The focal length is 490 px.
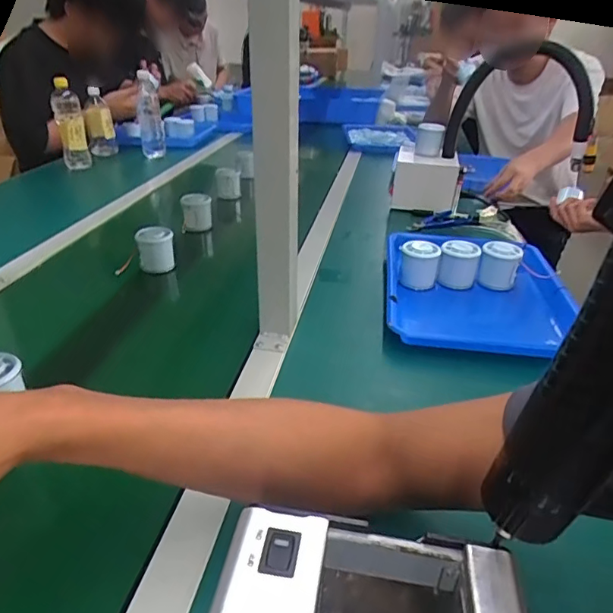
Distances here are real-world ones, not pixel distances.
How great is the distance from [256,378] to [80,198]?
1.136 meters

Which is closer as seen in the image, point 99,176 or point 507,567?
point 507,567

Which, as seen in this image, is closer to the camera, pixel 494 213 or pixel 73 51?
pixel 494 213

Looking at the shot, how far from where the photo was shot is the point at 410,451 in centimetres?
32.6

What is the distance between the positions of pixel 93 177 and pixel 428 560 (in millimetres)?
1484

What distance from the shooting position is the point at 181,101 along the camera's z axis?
2069 millimetres

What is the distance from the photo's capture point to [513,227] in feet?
3.207

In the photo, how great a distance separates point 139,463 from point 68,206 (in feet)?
4.501

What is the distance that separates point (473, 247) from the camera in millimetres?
720

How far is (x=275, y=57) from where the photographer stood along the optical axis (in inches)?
18.13

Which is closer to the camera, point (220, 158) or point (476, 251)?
point (476, 251)

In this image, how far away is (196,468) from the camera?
1.031 ft

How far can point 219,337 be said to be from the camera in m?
0.634

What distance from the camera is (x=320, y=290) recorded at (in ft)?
2.418

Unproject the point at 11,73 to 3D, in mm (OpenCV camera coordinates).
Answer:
(-739, -583, 1237)

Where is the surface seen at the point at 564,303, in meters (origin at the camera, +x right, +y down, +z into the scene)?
(0.360, -0.004, 0.687)

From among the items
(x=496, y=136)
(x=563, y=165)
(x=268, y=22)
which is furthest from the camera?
(x=496, y=136)

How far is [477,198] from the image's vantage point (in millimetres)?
1075

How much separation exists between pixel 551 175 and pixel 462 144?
0.594 meters

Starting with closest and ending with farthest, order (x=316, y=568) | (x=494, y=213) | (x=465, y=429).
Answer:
(x=316, y=568) → (x=465, y=429) → (x=494, y=213)

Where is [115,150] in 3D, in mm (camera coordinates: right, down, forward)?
(-563, -460, 1454)

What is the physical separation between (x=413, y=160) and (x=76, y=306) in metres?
1.147

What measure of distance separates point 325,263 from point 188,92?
1.592 meters
